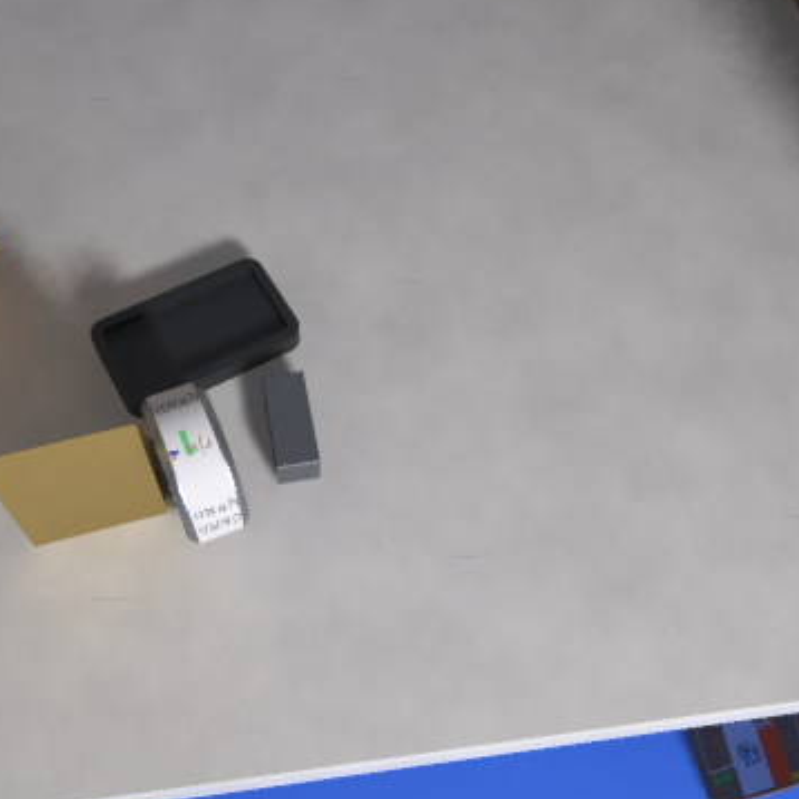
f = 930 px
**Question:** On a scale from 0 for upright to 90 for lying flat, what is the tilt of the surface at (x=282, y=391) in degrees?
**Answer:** 90°.

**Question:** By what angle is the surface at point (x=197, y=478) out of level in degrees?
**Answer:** 38°.

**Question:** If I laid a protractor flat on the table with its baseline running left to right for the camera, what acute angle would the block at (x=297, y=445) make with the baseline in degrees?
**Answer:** 78°.

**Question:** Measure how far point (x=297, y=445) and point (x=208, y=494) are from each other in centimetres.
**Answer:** 8 cm.

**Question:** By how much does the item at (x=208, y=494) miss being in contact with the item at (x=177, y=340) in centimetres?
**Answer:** 3 cm.

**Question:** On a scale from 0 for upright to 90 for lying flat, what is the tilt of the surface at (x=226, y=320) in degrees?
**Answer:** 90°.

